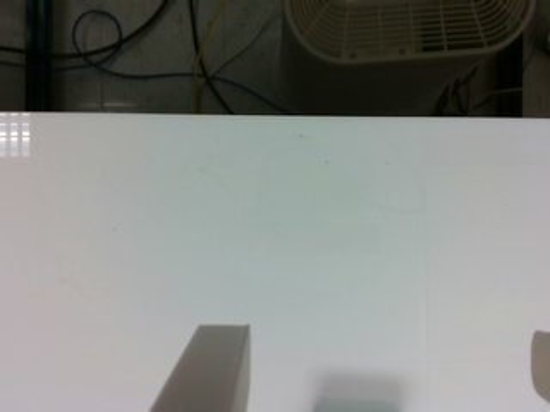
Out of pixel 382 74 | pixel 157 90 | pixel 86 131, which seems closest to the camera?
pixel 86 131

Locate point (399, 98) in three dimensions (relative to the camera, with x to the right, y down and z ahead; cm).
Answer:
(25.4, -21.9, 109.0)

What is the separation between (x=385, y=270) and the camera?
33.9cm

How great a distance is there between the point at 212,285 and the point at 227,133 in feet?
0.324

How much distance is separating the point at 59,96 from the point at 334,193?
1135 millimetres

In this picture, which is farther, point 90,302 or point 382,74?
point 382,74

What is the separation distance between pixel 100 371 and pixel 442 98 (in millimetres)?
1164

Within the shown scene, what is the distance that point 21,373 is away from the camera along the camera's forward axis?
0.339 metres

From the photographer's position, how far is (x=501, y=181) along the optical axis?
33.9cm

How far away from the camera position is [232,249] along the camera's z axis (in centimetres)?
33.9

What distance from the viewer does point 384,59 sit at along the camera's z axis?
33.02 inches

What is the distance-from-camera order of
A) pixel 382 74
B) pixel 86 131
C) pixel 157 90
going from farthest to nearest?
1. pixel 157 90
2. pixel 382 74
3. pixel 86 131

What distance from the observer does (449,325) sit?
13.38 inches

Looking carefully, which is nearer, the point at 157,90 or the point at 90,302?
the point at 90,302

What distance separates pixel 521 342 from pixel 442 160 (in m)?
0.127

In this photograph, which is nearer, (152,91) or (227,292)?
(227,292)

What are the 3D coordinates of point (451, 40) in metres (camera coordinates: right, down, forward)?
(0.277, -0.261, 0.841)

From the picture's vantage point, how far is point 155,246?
338 millimetres

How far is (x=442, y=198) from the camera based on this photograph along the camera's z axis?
1.112ft

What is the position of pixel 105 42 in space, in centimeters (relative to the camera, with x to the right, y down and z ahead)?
(-41.3, -39.4, 128.4)

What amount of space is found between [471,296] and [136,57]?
113.3 cm

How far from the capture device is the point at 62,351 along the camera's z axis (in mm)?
339

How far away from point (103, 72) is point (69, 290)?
3.478 feet
